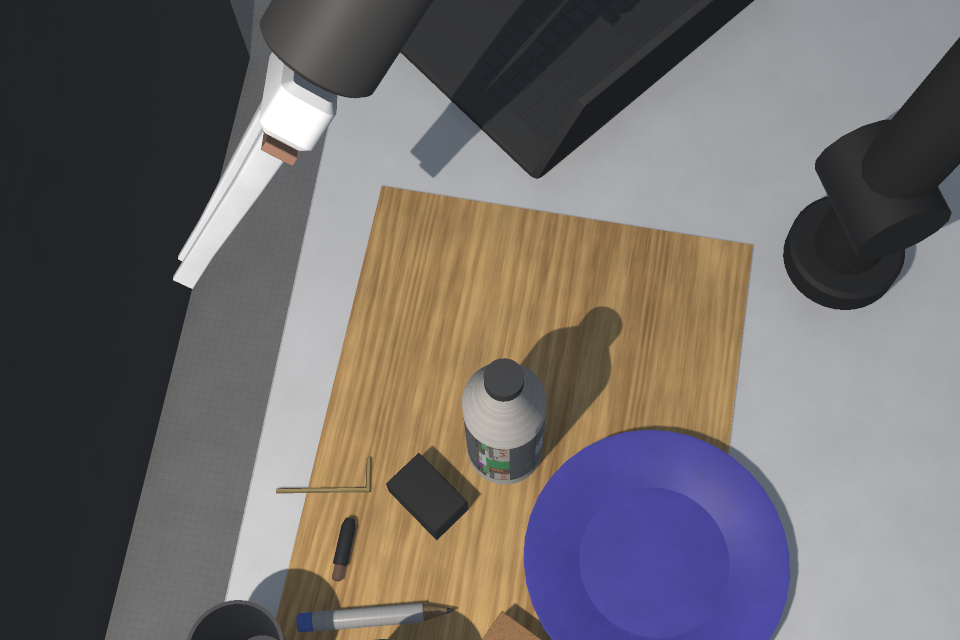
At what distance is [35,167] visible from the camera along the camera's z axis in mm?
1340

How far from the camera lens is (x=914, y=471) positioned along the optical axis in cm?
107.2

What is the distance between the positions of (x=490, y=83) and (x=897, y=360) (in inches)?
18.57

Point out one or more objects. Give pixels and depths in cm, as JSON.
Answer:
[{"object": "plate", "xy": [655, 545], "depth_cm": 104.7}, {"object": "marker", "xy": [368, 617], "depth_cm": 101.9}]

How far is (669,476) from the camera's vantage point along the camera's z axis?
106.5 cm

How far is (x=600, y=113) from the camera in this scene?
1.102m

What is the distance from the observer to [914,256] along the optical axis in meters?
1.147

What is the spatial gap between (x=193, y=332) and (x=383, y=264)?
847 mm

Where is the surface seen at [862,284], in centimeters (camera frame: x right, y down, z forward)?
(34.7, -3.2, 110.0)

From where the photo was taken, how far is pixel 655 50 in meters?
1.012

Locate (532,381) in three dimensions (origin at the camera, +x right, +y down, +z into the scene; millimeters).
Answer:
(41, 48, 945)

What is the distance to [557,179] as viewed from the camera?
1185mm

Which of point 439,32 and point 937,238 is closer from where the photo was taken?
point 937,238

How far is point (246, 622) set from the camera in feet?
3.237

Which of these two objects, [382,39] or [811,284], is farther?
[811,284]

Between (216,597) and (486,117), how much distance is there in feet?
3.004

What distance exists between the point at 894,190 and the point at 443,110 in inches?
18.02

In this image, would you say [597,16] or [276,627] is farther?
[597,16]
